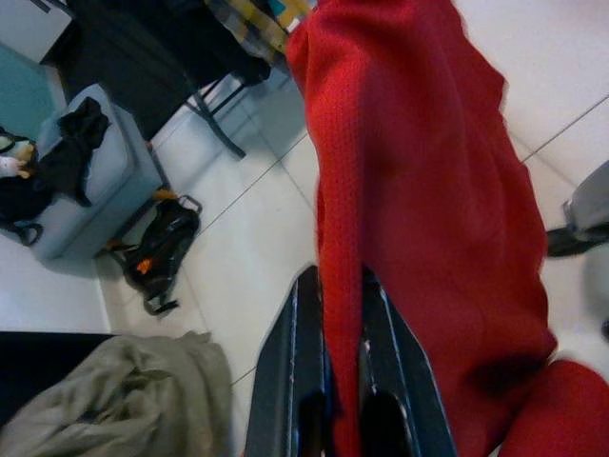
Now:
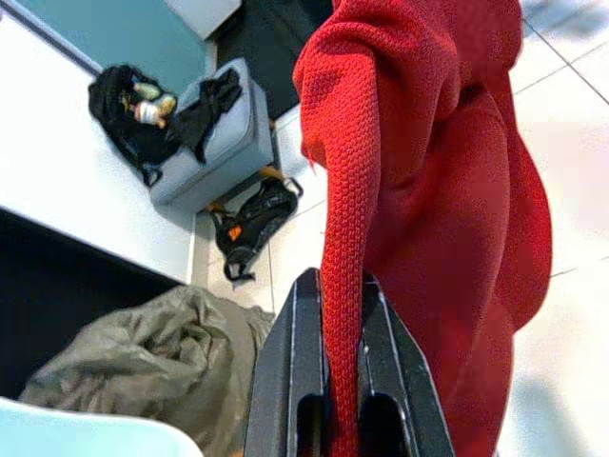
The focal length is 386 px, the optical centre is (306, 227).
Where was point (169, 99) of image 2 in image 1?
[25, 145]
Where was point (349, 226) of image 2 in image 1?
moved
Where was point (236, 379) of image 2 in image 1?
[193, 411]
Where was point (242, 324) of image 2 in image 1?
[181, 355]
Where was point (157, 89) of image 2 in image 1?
[6, 137]
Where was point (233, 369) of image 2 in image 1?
[188, 403]
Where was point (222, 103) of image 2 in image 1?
[90, 138]
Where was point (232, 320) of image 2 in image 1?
[171, 355]
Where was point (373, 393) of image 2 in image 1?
on the gripper
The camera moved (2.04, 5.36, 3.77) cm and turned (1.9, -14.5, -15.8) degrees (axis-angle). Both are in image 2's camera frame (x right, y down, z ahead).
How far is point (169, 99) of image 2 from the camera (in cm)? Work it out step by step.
In image 1: (25, 145)
Lens distortion: small
Corrected for the turn = (25, 145) rotated by (-1.9, 14.5, 15.8) degrees = (180, 116)
Parallax in y = 116 - 99 = 17 px
Pixels from centre = 116 - 227 = -111 px
Depth = (focal length * move down - pixels from centre * move ahead) / parallax = (386 * 5.36 - (-111) * 3.77) / 17 = (2068.96 - (-418.47)) / 17 = 2487.43 / 17 = 146.3 cm
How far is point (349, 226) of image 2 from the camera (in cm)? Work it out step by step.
In image 1: it moved, so can't triangulate
Depth by eye ≈ 7.7 cm
